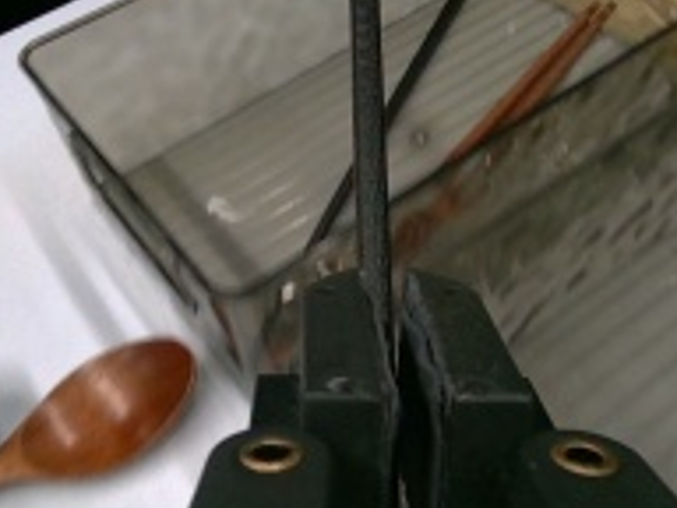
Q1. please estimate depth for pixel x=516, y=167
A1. 0.248 m

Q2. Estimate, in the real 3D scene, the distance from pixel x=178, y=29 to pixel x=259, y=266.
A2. 0.106 m

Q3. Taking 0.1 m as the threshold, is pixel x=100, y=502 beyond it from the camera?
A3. yes

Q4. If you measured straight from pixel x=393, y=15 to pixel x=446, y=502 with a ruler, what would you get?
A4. 0.348 m

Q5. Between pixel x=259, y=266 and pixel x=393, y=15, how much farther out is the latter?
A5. 0.086 m

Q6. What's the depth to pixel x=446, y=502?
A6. 0.075 m

